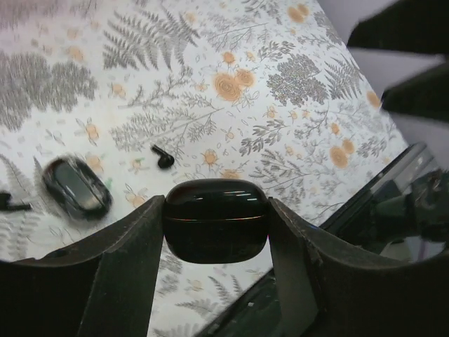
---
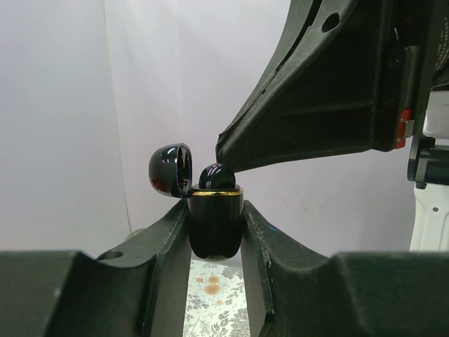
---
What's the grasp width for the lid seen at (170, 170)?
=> 1.8cm
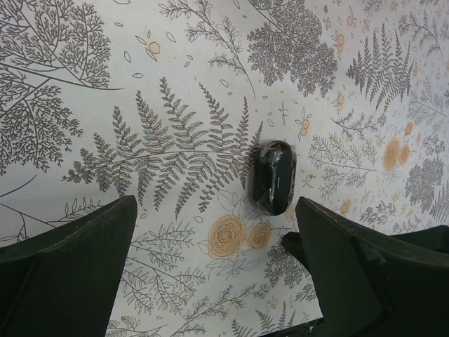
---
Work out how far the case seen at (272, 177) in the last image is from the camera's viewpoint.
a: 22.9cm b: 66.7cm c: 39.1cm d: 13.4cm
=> a
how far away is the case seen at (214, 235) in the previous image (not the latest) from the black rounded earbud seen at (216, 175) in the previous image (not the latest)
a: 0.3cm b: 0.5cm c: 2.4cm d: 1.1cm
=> c
